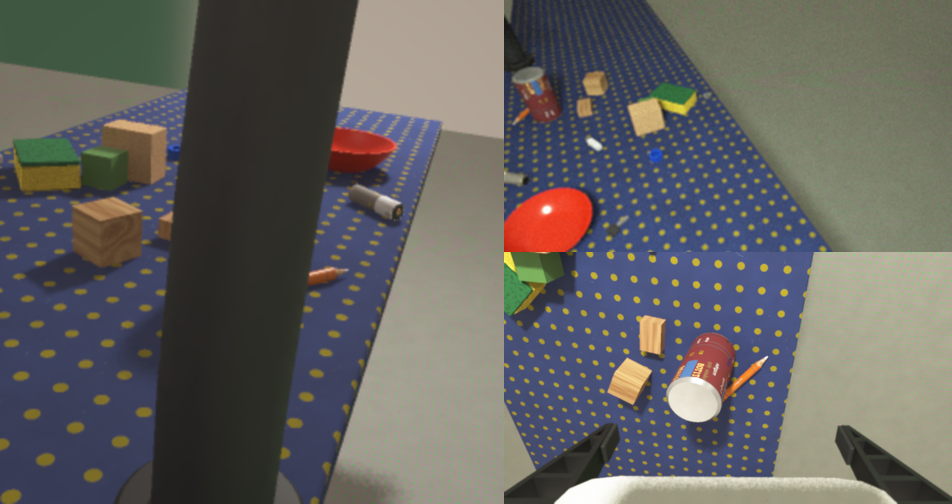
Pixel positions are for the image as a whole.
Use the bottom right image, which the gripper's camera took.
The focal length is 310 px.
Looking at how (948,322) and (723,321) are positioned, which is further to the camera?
(948,322)

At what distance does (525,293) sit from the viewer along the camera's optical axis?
0.42 metres

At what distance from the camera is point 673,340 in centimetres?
45.9

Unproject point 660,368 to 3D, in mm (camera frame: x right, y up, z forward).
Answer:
(-107, 14, 492)

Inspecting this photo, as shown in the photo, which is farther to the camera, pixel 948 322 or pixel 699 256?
pixel 948 322

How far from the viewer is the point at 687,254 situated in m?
0.39

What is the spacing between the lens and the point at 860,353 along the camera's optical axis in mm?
1254

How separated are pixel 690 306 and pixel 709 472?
338mm

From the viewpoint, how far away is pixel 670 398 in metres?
0.36

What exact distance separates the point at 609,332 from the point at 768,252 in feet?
0.86

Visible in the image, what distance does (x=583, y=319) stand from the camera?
465mm

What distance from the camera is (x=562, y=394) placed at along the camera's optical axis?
55.8cm

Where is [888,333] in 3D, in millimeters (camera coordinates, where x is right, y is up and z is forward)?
(613, 170, 1189)

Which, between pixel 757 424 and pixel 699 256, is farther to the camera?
pixel 757 424

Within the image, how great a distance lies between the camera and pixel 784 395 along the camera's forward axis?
482mm

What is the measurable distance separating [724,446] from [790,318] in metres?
0.27

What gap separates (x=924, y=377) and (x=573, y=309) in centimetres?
130.8
